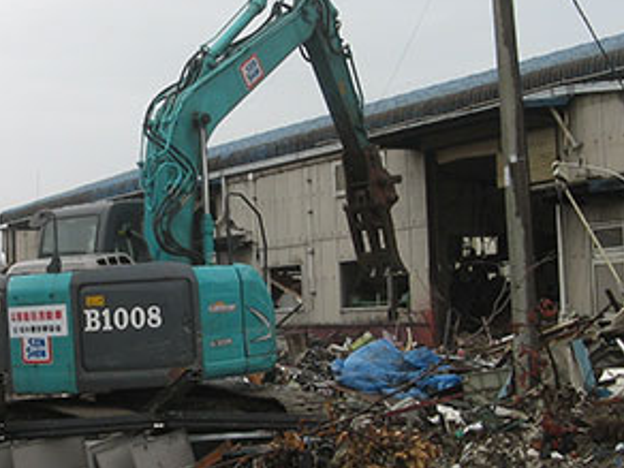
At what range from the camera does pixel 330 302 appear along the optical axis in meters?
23.6

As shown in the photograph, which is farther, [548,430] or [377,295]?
[377,295]

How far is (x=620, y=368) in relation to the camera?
47.9ft

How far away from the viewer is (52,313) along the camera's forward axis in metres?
7.64

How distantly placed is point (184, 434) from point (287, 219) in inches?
679

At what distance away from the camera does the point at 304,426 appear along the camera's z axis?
7580 millimetres

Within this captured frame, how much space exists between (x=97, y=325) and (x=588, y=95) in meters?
12.4

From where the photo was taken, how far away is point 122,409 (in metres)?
7.85

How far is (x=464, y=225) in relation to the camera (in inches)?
896

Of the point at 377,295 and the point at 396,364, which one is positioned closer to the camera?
the point at 396,364

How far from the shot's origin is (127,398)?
25.9 feet

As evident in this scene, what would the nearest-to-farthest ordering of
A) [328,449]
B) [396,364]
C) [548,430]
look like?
1. [328,449]
2. [548,430]
3. [396,364]

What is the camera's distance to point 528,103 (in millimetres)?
18475

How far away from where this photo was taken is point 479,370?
50.5 feet

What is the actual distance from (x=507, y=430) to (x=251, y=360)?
18.3 ft

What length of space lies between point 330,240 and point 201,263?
44.4 ft

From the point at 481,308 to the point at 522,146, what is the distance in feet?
30.1

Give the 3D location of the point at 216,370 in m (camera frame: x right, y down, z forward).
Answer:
(-0.69, 0.99, 8.04)

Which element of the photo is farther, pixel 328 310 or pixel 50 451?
pixel 328 310

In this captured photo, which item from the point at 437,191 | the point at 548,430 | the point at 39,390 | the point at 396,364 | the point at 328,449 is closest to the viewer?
the point at 328,449

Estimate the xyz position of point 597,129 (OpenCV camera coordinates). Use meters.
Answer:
(4.42, -1.65, 18.12)

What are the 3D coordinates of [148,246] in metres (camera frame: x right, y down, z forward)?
(-1.46, 0.12, 9.83)

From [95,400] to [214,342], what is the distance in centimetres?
97
